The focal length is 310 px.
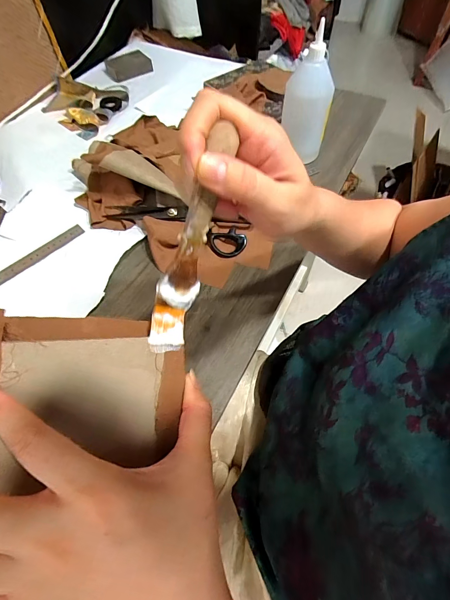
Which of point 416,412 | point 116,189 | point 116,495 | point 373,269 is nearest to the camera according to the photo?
point 116,495

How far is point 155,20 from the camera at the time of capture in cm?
104.0

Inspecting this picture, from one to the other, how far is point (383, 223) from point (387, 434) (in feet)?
0.73

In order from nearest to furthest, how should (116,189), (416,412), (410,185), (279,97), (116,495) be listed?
(116,495)
(416,412)
(116,189)
(279,97)
(410,185)

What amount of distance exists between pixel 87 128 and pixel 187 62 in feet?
1.14

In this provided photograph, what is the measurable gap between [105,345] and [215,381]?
0.667ft

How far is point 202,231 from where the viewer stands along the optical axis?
19.6 centimetres

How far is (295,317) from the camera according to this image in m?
1.23

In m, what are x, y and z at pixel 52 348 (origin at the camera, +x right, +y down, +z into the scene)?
(-0.101, 0.028, 0.184)

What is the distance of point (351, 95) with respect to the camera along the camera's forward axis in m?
0.69

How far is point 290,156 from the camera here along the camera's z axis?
191 mm

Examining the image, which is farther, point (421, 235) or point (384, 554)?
point (421, 235)

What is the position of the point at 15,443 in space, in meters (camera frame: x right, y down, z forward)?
(-0.098, 0.067, 0.146)

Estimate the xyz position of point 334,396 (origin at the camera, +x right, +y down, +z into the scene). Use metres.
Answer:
(0.090, 0.080, 0.257)

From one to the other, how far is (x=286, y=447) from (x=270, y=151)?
28.9 centimetres

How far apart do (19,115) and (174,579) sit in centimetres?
87.9

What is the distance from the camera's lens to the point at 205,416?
0.651 ft

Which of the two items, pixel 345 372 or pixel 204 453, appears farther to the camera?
pixel 345 372

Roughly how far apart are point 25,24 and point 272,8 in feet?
3.07

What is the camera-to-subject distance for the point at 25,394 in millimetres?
175

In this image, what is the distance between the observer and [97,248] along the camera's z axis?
487 mm

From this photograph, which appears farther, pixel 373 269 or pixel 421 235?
pixel 373 269

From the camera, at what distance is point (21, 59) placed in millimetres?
674
